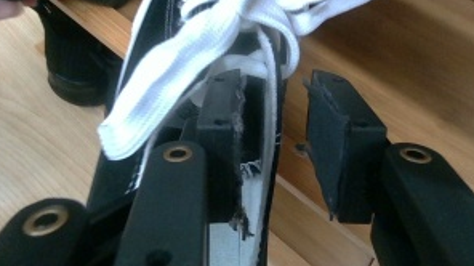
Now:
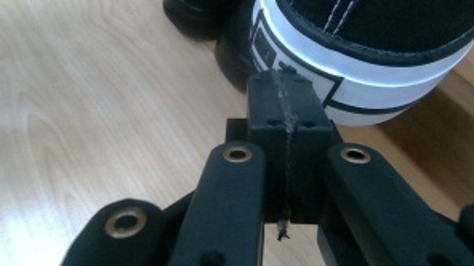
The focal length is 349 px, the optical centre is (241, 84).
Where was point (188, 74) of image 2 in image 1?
[85, 142]
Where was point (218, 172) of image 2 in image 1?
on the gripper
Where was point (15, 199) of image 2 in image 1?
out of view
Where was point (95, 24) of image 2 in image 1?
out of view
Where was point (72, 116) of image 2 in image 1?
out of view
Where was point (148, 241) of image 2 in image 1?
on the gripper
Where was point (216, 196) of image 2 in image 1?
on the gripper
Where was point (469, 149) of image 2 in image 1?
hidden
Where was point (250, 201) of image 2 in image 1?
on the gripper
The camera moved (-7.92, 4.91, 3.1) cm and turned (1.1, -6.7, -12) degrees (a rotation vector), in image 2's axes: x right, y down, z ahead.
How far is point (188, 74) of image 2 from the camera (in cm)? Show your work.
In image 1: (85, 142)
Lens distortion: small
Without the rotation = (85, 142) rotated by (-1.1, 6.7, 12) degrees = (122, 118)
Shift in x = 122 - 188 = -66 px
Pixels from centre = 122 - 241 = -119 px
Depth = (focal length * move right - pixels from centre * move ahead) / shift = (349 * (-7.92) - (-119) * 3.1) / (-66) = (-2764.08 - (-368.9)) / (-66) = -2395.18 / (-66) = 36.3 cm
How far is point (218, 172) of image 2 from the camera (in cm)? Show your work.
In image 1: it moves with the camera, so can't triangulate
Estimated depth ~ 6.8 cm
